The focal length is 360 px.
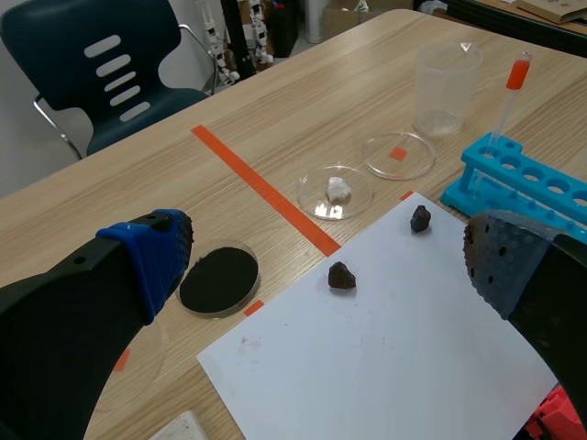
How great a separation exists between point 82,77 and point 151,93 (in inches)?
9.47

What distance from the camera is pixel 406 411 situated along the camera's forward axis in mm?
278

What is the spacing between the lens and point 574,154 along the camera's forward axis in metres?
0.435

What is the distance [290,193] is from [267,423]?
0.255 meters

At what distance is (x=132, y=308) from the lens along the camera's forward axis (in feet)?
0.301

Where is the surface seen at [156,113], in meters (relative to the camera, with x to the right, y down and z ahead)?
(-0.460, -0.373, 1.177)

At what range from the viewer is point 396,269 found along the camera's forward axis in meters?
0.359

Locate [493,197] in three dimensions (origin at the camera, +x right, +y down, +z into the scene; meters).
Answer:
(0.210, -0.031, 0.382)

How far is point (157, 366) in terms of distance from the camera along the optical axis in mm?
323

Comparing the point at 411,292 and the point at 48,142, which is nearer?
the point at 411,292

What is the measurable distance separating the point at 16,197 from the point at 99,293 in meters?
0.548

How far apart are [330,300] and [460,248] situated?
0.475 ft

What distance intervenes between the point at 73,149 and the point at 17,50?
0.251m

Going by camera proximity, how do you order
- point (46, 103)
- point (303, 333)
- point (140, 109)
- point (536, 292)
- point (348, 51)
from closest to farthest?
1. point (536, 292)
2. point (303, 333)
3. point (348, 51)
4. point (46, 103)
5. point (140, 109)

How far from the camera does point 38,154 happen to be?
3.411ft

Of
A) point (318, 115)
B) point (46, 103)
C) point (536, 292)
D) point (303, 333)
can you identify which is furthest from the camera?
point (46, 103)

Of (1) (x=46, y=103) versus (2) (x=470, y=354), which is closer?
(2) (x=470, y=354)

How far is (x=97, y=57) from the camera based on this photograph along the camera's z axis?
1.002 meters

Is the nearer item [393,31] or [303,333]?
[303,333]

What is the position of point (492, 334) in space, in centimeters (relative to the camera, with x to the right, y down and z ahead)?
(16.9, 9.3, 30.8)

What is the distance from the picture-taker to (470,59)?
0.452 metres

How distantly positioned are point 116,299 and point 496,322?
1.060ft

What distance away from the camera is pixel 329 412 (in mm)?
283
